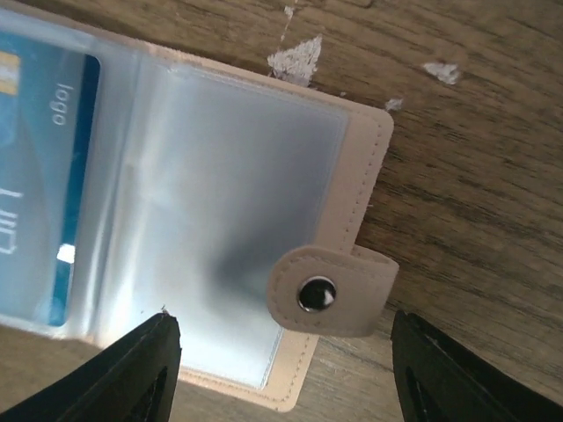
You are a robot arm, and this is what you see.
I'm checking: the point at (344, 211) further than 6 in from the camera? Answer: No.
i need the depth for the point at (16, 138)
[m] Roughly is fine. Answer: 0.10 m.
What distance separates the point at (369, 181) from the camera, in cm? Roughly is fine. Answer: 11 cm.
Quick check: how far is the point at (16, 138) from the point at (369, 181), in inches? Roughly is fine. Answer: 4 in.
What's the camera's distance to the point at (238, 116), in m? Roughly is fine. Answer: 0.10 m.
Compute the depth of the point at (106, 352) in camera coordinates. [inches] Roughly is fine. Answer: 3 in.
